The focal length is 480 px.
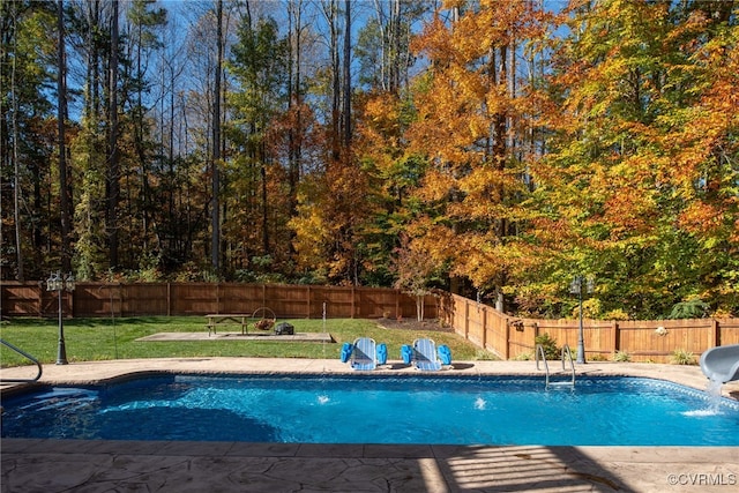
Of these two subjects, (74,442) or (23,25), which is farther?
(23,25)

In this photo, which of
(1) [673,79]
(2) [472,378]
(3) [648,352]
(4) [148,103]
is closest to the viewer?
(2) [472,378]

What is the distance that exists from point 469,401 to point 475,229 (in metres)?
13.0

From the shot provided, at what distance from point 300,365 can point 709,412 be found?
8047 millimetres

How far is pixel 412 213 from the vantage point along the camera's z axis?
22594 millimetres

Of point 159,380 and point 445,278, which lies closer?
point 159,380

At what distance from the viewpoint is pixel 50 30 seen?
24.5m

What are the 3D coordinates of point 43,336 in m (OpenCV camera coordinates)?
(-10.22, 2.82, 14.88)

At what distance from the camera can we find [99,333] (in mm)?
16094

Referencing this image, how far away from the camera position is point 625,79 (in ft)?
53.1

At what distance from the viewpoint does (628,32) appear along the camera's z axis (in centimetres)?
1462

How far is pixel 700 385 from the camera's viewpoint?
9.20 m

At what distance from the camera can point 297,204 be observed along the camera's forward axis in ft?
85.6

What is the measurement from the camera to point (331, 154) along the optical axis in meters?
25.4

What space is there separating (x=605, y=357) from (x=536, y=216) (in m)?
5.06

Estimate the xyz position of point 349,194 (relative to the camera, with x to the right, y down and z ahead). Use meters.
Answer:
(-0.95, -2.45, 22.44)

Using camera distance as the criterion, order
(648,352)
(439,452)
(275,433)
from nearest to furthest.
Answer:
(439,452) < (275,433) < (648,352)

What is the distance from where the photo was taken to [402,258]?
19766 mm

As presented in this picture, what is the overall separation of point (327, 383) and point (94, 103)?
24.1 m

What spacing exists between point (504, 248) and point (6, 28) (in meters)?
25.4

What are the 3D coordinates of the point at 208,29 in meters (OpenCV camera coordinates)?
(-10.49, -14.14, 30.94)

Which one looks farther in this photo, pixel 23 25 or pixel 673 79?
pixel 23 25

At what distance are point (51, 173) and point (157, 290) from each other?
39.2ft
